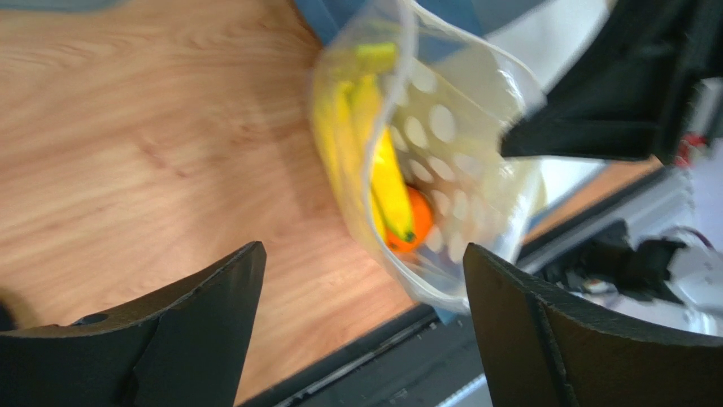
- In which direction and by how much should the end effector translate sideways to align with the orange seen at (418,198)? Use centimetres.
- Right by 5.4 centimeters
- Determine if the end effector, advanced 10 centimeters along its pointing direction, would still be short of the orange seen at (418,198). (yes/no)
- Yes
